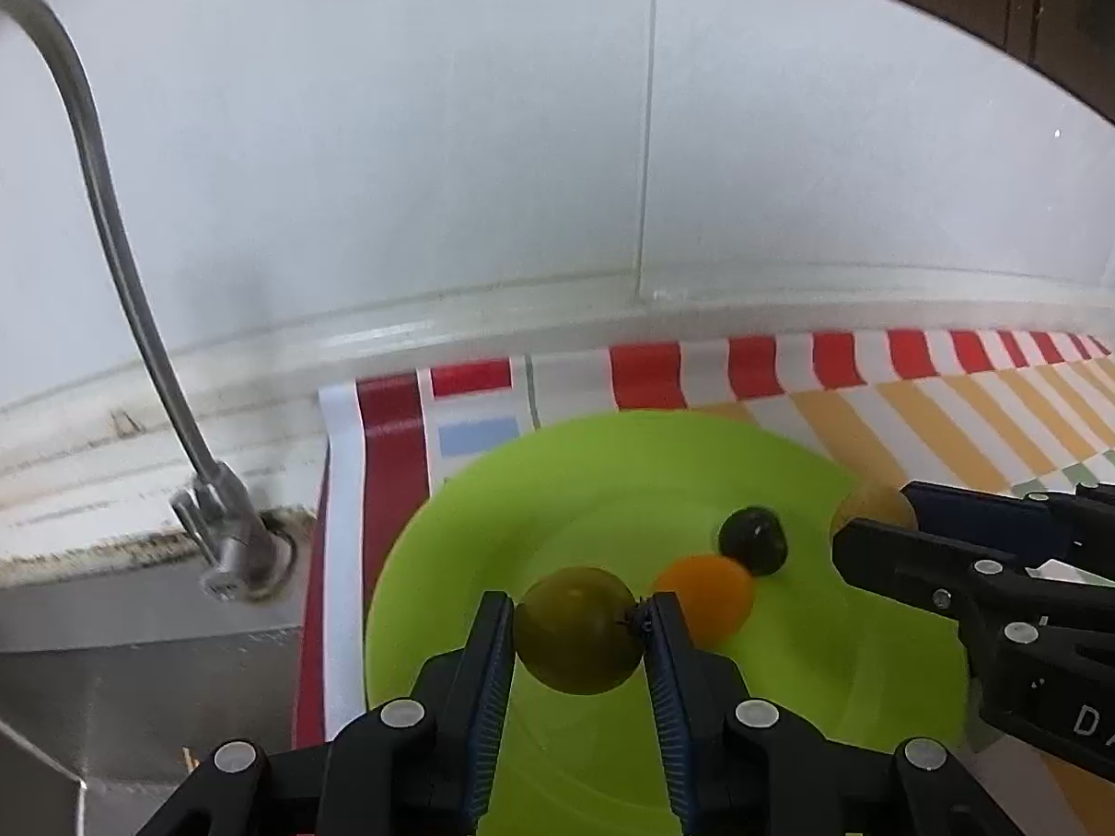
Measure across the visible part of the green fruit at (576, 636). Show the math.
Real size ≈ 2.6 cm
Edges: (565, 569), (587, 694)
Size in pixels = √((587 - 565)² + (694 - 569)²) = 127 px
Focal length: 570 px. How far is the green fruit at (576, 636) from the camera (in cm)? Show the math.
Distance from the camera = focal length × real size / size in pixels = 570 × 2.6 / 127 = 11.7 cm
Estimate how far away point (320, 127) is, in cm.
20.1
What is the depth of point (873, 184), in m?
0.29
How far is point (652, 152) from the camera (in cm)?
25.2
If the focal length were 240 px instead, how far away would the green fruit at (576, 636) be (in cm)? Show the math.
Distance from the camera = focal length × real size / size in pixels = 240 × 2.6 / 127 = 4.9 cm
